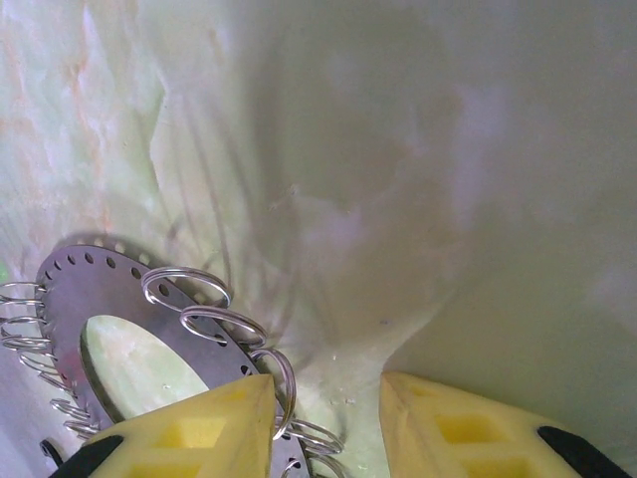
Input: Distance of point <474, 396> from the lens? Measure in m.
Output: Close to 0.075 meters.
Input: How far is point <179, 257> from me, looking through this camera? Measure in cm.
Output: Point <179, 257> sits about 11.0 centimeters away.
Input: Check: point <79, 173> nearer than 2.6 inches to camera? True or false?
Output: false
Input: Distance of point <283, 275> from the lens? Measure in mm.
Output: About 93 millimeters.
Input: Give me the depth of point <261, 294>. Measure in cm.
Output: Somewhere near 9.9 centimeters.
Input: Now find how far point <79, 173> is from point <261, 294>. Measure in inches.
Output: About 2.8 inches apart.
